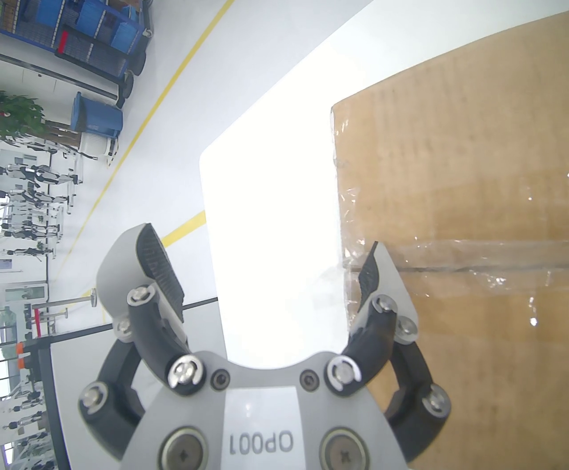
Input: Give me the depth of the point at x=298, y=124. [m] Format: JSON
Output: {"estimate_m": 0.36}
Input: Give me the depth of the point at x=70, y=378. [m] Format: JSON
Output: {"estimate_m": 0.42}
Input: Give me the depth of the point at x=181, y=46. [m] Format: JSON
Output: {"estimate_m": 1.93}
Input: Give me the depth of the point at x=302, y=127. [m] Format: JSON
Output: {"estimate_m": 0.36}
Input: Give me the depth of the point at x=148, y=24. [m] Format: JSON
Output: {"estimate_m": 2.48}
